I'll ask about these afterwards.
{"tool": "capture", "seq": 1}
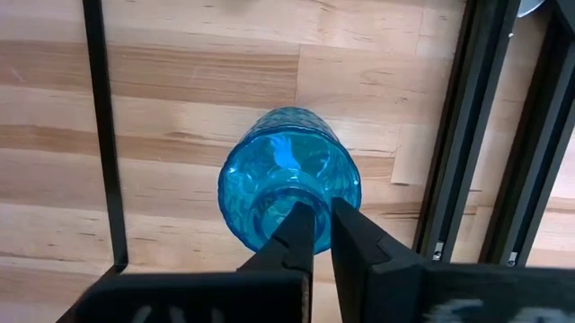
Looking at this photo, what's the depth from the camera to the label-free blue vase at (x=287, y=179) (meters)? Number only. 0.107
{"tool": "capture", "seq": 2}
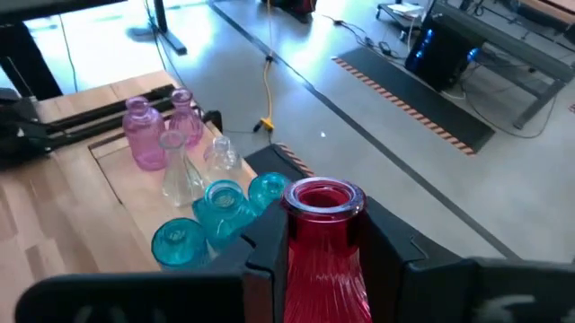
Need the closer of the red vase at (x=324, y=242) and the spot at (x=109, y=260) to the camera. red vase at (x=324, y=242)
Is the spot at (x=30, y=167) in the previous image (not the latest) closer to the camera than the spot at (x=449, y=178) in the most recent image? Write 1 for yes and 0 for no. 1
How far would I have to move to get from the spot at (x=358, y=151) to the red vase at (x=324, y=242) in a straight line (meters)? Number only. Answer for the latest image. 1.973
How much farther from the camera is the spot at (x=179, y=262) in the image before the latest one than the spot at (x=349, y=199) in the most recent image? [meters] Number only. 0.130
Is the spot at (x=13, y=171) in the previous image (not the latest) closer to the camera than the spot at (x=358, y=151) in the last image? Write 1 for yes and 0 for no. 1
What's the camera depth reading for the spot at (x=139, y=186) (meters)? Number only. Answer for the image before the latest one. 0.214
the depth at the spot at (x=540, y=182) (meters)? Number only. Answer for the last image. 2.088
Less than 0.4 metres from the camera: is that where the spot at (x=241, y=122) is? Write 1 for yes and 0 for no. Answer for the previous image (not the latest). 1
